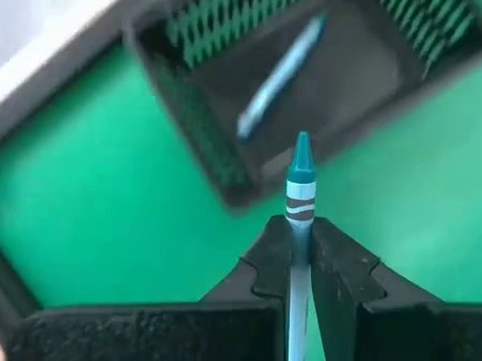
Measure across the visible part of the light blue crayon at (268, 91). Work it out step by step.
Real size ≈ 9.2 cm
Opposite edges: (237, 134), (324, 18)
Size in the image = sqrt((324 - 237)^2 + (134 - 18)^2) = 145 px
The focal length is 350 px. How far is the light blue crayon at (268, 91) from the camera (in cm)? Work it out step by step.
Distance = focal length * real size / size in the image = 350 * 9.2 / 145 = 22.2 cm
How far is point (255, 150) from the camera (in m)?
0.22
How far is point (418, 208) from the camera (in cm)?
20.7
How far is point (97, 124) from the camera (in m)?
0.23
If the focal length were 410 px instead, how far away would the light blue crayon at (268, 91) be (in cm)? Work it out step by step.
Distance = focal length * real size / size in the image = 410 * 9.2 / 145 = 26.0 cm
